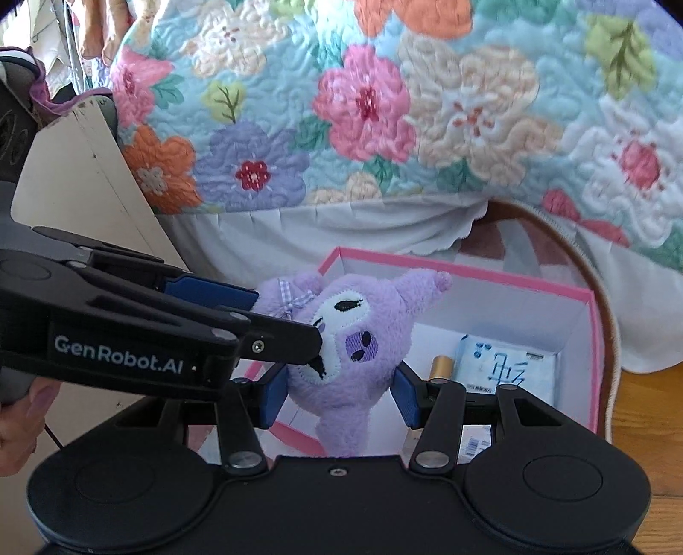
In this image, the depth of the plush at <350, 354> is roughly 13.2 centimetres.
Seen from the camera, the gold-capped tube at <439, 369> lies at a depth of 31.7 centimetres.
The camera is separated from the box at <591, 337> by 21.4 centimetres.
Of the spot at pixel <221, 346> and the beige board at <86, 188>, the camera is farther from the beige board at <86, 188>.
The camera depth at the spot at pixel <314, 80> is 34.2 centimetres.
